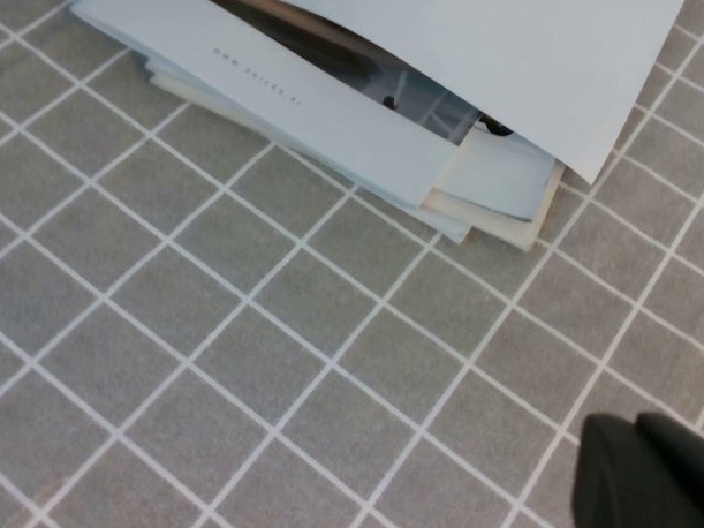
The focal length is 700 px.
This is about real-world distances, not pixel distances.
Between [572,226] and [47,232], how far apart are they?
0.25 meters

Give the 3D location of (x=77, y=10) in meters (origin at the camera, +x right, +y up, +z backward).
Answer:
(-0.142, 0.131, -0.368)

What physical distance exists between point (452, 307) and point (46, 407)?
17.9 centimetres

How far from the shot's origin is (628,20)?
408 millimetres

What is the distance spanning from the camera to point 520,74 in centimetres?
37.3

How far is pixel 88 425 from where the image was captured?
0.923ft

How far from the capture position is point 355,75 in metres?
0.37

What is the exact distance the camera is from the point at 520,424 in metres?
0.30

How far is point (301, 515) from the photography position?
0.901 feet

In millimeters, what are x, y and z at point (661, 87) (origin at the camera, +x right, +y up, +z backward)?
(180, 103, -412)

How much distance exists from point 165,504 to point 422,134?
212mm

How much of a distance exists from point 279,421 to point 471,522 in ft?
0.29

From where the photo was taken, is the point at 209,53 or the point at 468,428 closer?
the point at 468,428

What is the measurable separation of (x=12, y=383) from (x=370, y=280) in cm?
15.8

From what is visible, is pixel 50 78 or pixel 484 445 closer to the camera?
pixel 484 445

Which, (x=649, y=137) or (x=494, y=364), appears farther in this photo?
(x=649, y=137)

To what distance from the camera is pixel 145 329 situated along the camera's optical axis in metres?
0.30

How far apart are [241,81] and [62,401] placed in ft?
0.58

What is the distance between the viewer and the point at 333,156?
1.139 feet

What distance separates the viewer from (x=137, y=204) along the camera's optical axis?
332 millimetres

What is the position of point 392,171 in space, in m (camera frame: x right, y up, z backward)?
(0.020, 0.046, -0.348)
